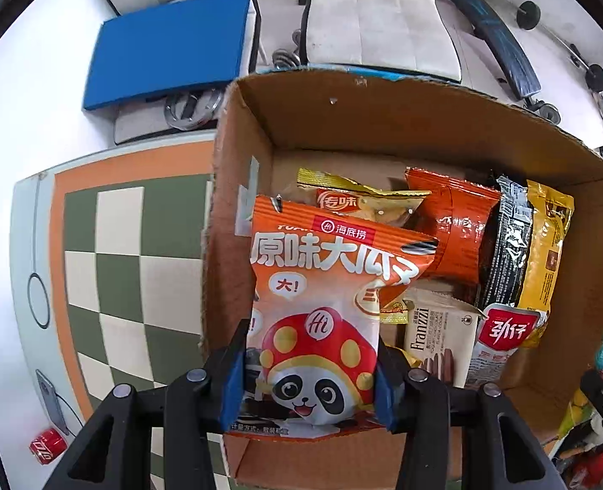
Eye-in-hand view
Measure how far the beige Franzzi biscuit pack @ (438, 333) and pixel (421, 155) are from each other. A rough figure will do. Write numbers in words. Fifteen centimetres.
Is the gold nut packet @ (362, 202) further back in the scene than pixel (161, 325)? Nope.
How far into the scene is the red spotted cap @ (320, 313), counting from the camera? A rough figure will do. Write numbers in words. Nine centimetres.
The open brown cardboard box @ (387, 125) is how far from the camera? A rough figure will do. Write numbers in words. Sixteen centimetres.
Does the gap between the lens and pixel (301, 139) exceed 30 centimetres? Nope.
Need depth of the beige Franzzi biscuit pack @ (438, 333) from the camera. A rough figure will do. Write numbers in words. Eighteen centimetres.
